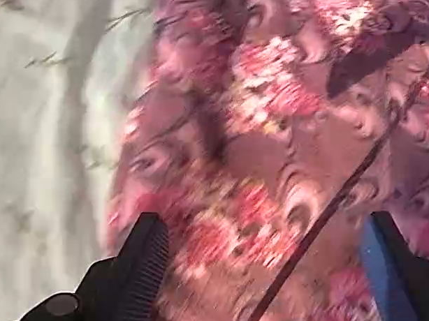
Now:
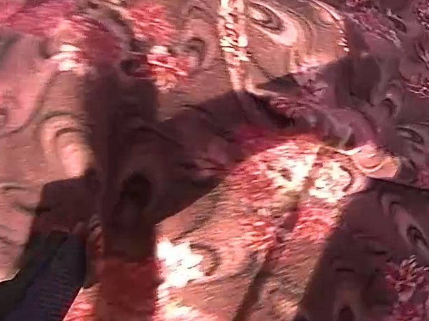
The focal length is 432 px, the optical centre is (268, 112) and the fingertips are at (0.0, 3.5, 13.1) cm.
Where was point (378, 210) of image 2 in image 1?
[412, 45]
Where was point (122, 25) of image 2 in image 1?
out of view
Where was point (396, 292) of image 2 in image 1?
out of view
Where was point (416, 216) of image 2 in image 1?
out of view
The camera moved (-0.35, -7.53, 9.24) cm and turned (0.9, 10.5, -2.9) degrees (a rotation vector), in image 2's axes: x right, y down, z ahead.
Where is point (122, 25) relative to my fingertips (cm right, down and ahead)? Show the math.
Same point in image 1: out of view, so can't triangulate
Depth by eye ≈ 14.6 cm
Right of the camera ≈ -5.2 cm
Down from the camera ≈ -3.1 cm
From the fingertips = (right, down, depth) − fingertips = (-5.2, -3.1, 14.6) − (0.0, 3.5, 13.1) = (-5.2, -6.6, 1.5) cm
If I closed now, would that point be between the fingertips? no
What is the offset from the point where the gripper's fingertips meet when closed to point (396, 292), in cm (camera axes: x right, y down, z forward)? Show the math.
Same point in image 1: out of view, so can't triangulate
Depth by eye ≈ 15.8 cm
Right of the camera ≈ 5.2 cm
Down from the camera ≈ 7.3 cm
From the fingertips = (right, down, depth) − fingertips = (5.2, 7.3, 15.8) − (0.0, 3.5, 13.1) = (5.2, 3.8, 2.7) cm
If I closed now, would that point be between the fingertips? no
